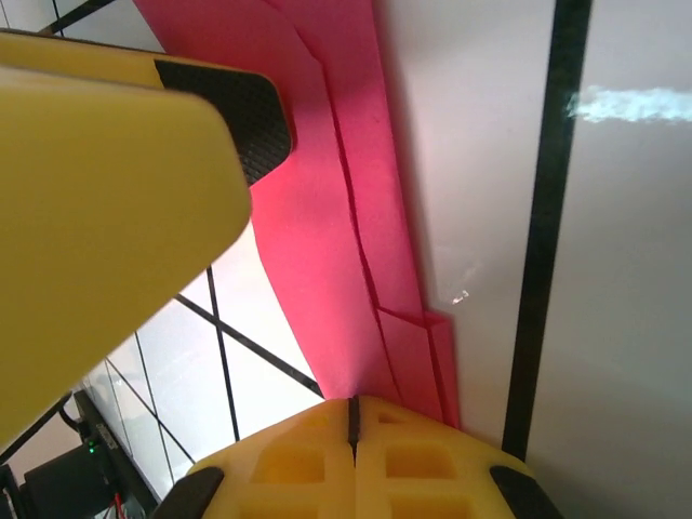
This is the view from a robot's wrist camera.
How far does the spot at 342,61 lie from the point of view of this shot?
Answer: 69 mm.
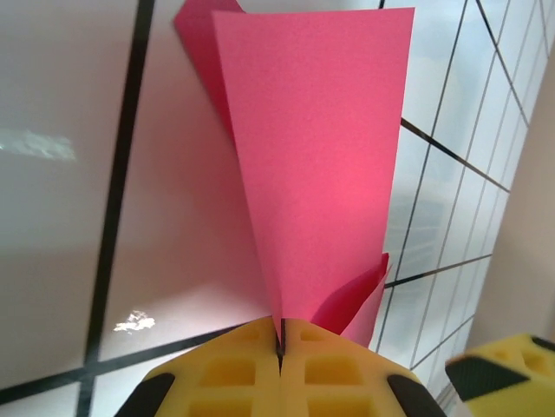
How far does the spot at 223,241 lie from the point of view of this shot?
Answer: 112 mm.
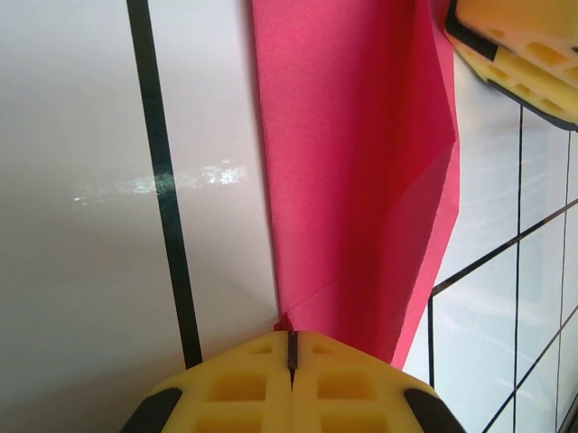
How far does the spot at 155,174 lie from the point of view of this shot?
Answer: 70 mm.
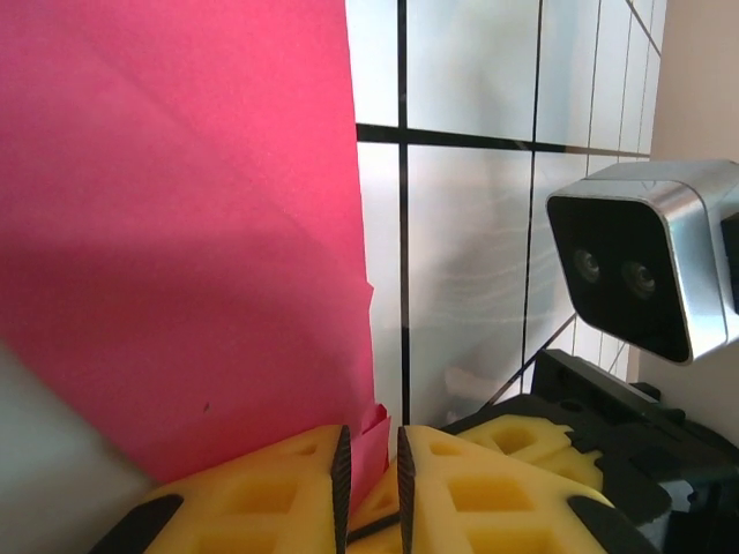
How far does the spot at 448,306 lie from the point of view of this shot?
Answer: 143 mm.
